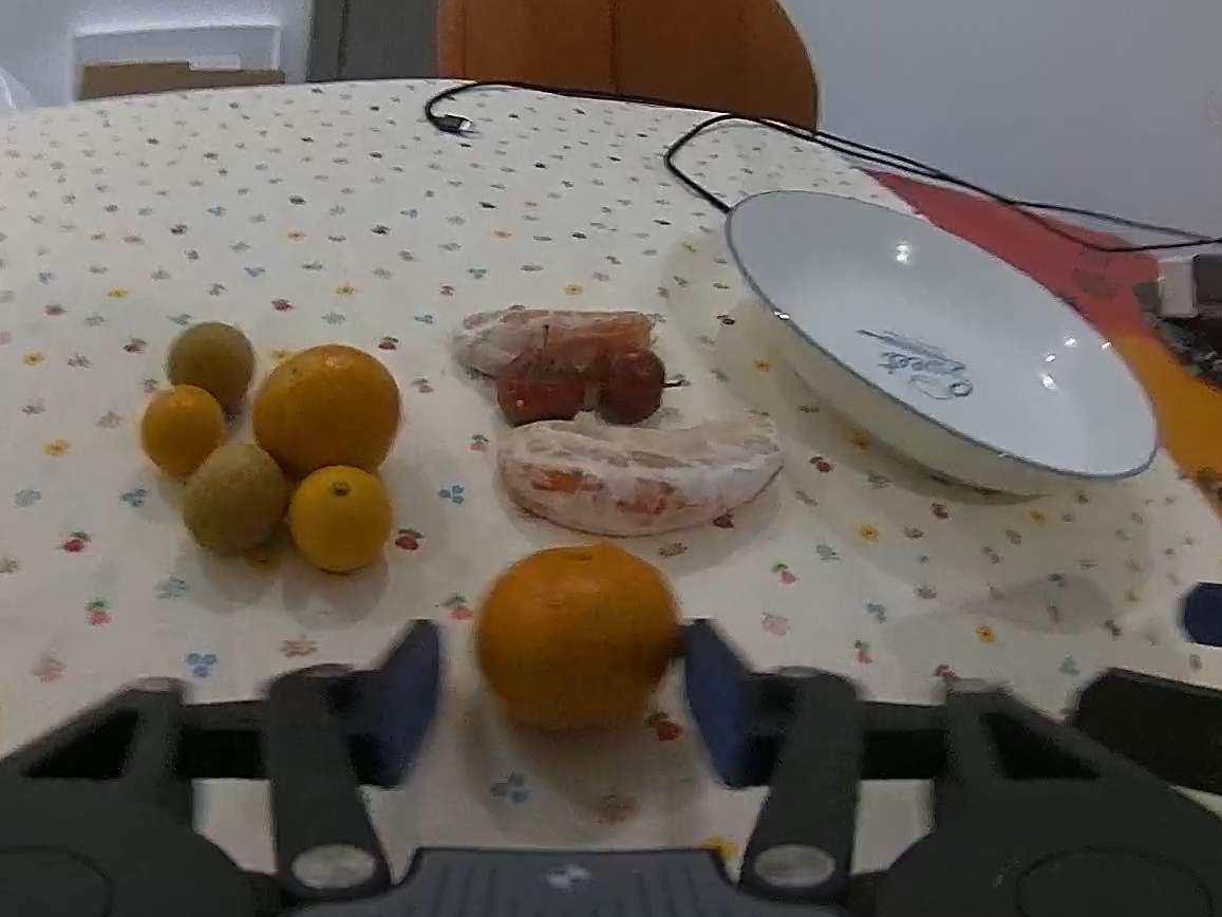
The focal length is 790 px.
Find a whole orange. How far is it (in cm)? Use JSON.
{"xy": [577, 630], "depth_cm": 14.3}
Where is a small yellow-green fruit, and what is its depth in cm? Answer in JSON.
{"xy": [237, 496], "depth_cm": 17.8}
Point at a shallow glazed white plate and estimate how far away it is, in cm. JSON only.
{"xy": [941, 349], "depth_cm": 34.0}
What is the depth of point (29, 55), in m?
1.23
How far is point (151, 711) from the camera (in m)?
0.08
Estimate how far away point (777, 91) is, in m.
0.77
